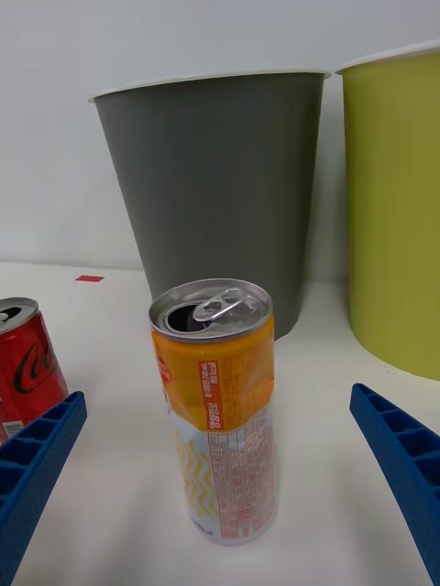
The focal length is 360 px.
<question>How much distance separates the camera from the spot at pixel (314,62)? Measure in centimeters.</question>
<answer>35.8cm</answer>
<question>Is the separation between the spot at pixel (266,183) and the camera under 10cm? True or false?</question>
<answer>False</answer>
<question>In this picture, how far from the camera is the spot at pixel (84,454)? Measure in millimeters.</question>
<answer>251mm</answer>
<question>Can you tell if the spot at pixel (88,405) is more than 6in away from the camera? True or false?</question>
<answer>True</answer>
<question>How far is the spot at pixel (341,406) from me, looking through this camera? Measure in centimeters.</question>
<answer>26.9cm</answer>
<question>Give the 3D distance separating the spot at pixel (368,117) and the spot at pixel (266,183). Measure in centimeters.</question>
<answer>8.0cm</answer>
